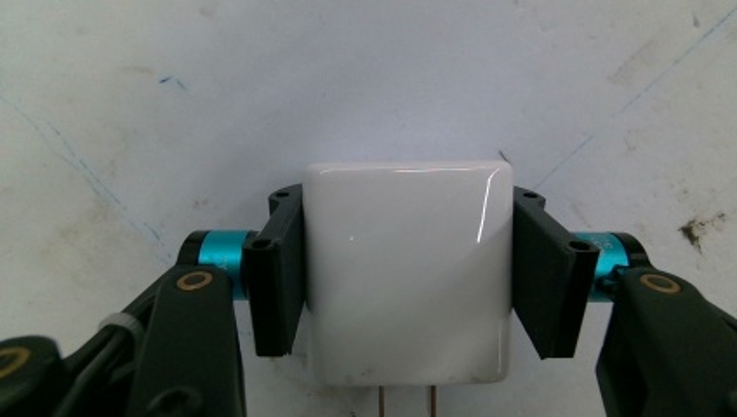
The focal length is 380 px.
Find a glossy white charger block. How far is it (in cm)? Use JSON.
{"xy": [404, 287], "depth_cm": 7.3}
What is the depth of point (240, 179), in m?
0.106
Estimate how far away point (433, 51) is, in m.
0.105
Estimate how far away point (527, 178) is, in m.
0.107
